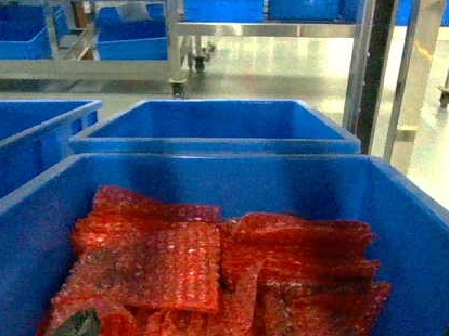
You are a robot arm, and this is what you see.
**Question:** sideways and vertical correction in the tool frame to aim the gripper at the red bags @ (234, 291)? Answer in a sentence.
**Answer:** You'd move 1.0 centimetres left and 16.4 centimetres down.

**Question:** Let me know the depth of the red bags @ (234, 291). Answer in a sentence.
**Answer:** It's 36.8 centimetres away.

